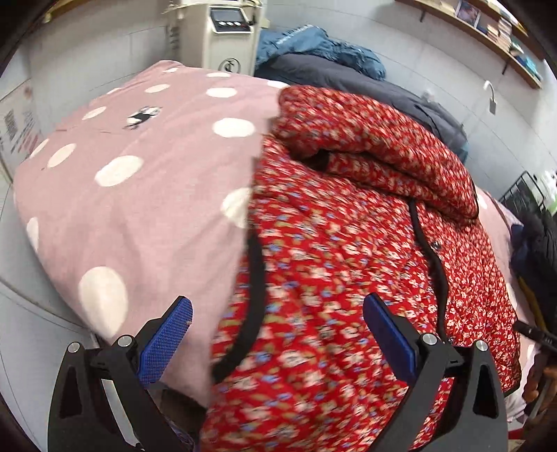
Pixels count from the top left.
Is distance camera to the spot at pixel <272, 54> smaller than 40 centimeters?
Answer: no
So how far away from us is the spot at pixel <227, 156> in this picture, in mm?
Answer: 276 millimeters
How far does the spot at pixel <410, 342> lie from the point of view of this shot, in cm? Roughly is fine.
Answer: 6 centimeters
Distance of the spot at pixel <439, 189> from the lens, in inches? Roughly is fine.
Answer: 10 inches
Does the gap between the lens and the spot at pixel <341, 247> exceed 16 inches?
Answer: no
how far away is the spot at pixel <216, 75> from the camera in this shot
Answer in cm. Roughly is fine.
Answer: 50 centimeters
